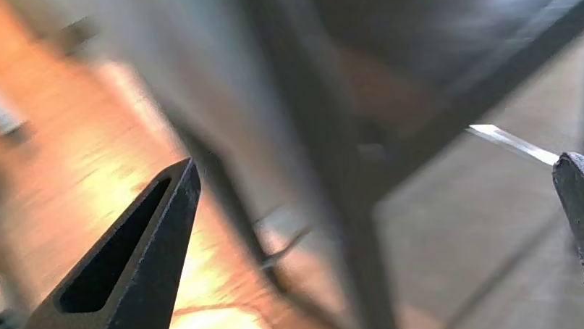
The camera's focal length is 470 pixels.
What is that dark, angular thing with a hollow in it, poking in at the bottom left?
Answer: A gripper finger
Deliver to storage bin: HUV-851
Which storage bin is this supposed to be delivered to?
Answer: It should go to storage bin HUV-851.
Depth-wise, which is further back, pixel [123, 175] or pixel [309, 307]?
Answer: pixel [123, 175]
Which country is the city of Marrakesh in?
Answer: Morocco
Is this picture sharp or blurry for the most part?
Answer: Mostly blurry
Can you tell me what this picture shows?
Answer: A blurry, tilted view between two dark gripper fingers shows dark furniture legs and bars, with a shiny orange-brown wooden floor on the left and a grey surface on the right.
